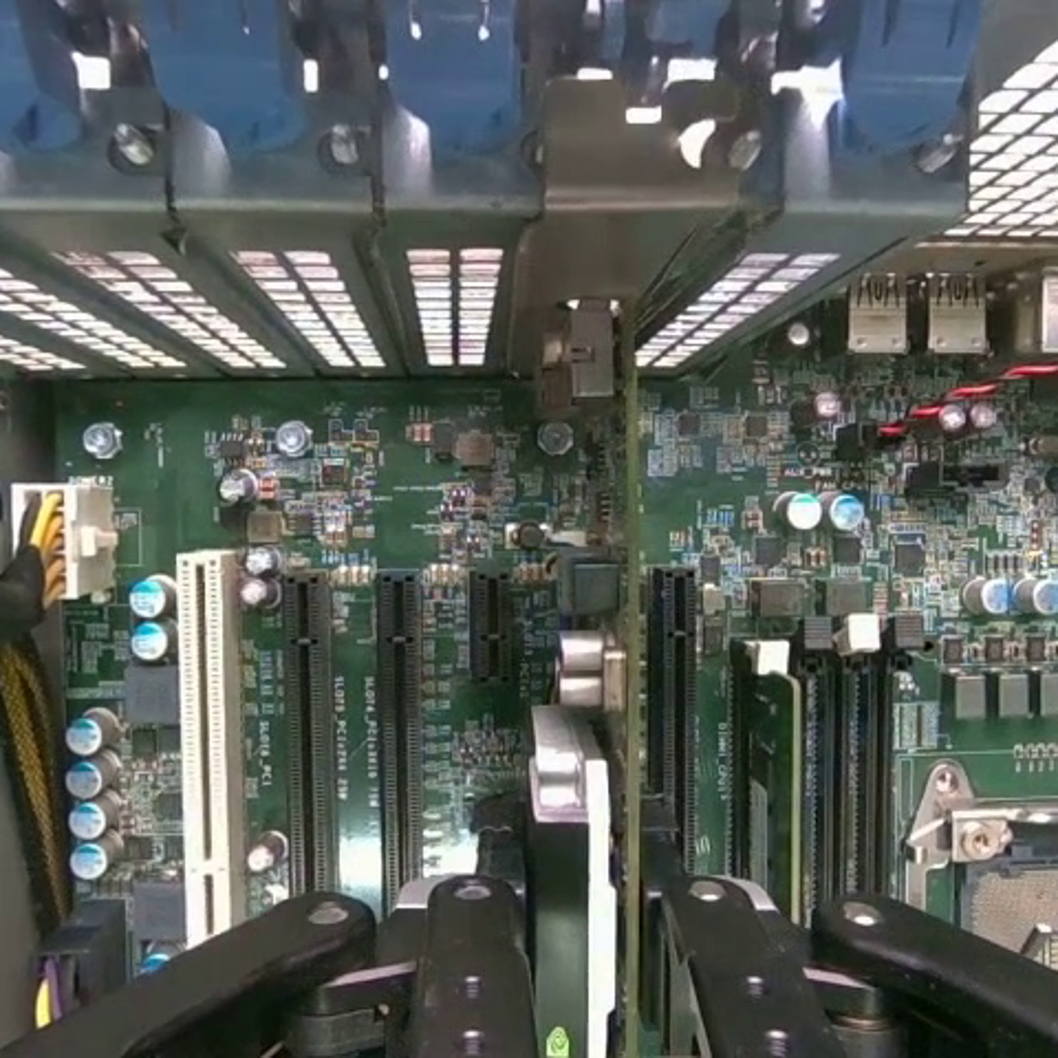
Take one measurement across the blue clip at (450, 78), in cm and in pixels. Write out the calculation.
True size ≈ 1.2 cm
Edge pixels: (388, 83), (522, 74)
Size in the image = √((522 − 388)² + (83 − 74)²) = 134 px
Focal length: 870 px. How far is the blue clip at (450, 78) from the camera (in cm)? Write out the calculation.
Depth = focal length × true size ÷ size in the image = 870 × 1.2 ÷ 134 = 7.8 cm
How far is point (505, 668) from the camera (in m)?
0.194
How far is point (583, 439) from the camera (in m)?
0.198
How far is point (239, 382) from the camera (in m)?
0.193
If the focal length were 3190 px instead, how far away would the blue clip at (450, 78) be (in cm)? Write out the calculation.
Depth = focal length × true size ÷ size in the image = 3190 × 1.2 ÷ 134 = 28.6 cm
